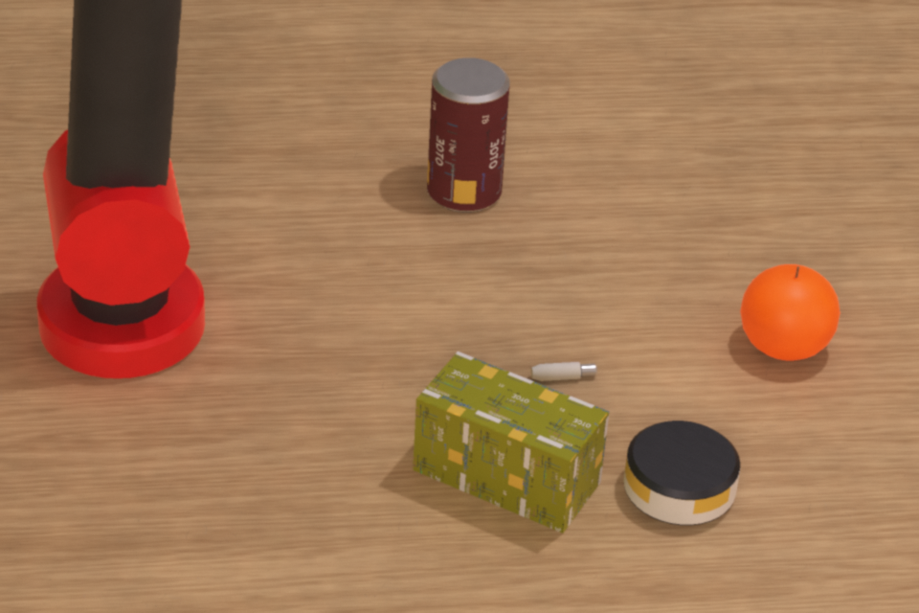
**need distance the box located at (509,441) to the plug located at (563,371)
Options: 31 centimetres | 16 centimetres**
16 centimetres

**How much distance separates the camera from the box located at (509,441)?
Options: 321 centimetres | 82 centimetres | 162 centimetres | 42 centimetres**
162 centimetres

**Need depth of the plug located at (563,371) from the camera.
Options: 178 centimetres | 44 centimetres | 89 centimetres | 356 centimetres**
178 centimetres

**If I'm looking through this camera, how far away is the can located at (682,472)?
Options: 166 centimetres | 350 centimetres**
166 centimetres

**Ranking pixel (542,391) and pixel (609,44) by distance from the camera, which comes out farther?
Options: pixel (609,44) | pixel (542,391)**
pixel (609,44)

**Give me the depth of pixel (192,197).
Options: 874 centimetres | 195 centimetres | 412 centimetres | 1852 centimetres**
195 centimetres

